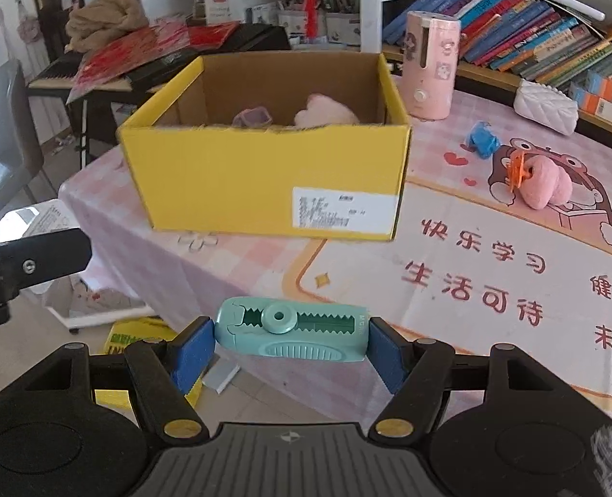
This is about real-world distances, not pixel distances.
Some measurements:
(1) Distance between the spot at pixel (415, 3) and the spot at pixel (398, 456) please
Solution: 82.4 centimetres.
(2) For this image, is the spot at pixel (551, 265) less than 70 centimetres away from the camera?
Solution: Yes.
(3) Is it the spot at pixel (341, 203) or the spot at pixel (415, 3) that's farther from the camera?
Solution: The spot at pixel (415, 3).
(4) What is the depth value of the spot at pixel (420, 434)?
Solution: 5.6 centimetres.
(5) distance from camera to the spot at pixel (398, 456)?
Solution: 5.0 centimetres.
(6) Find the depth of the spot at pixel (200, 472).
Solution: 4.5 centimetres.
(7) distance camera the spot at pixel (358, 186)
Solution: 28.6 centimetres.
